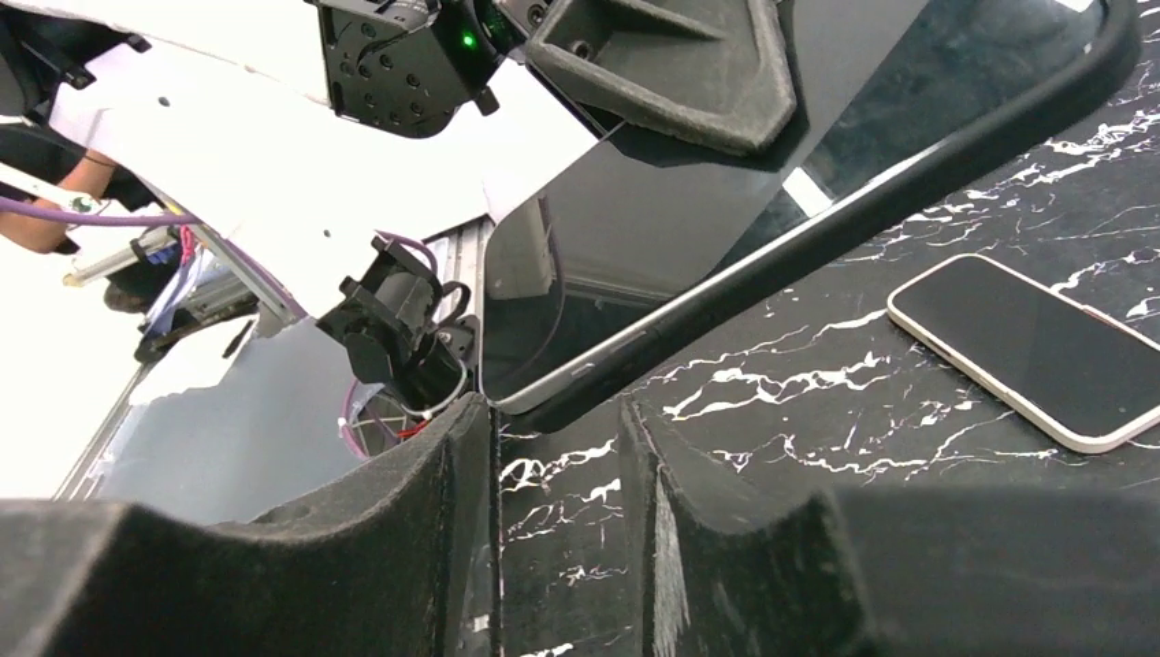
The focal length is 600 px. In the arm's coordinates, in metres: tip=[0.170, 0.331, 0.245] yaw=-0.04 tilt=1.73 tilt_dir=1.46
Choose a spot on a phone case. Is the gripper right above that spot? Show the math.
Phone case: at (1081, 444)
Spot straight below the gripper: (549, 404)
Error right in the image: about 0.198 m
Error up in the image: about 0.085 m (measured parallel to the ground, though from here the point appears below the landing spot)
Image right, in the arm's axes = (cos(yaw), sin(yaw)) = (cos(-0.04), sin(-0.04)) = (0.999, -0.040)
Image up, in the arm's axes = (-sin(yaw), cos(yaw)) = (0.040, 0.999)
Move = error right * image right + error up * image up = 0.198 * (0.999, -0.040) + 0.085 * (0.040, 0.999) = (0.201, 0.077) m
Goal = tip + move = (0.170, 0.331) + (0.201, 0.077) = (0.371, 0.408) m
Distance to move = sqrt(0.201^2 + 0.077^2) = 0.215 m
Lined up (within 0.02 m)? 0.215 >= 0.02, so no
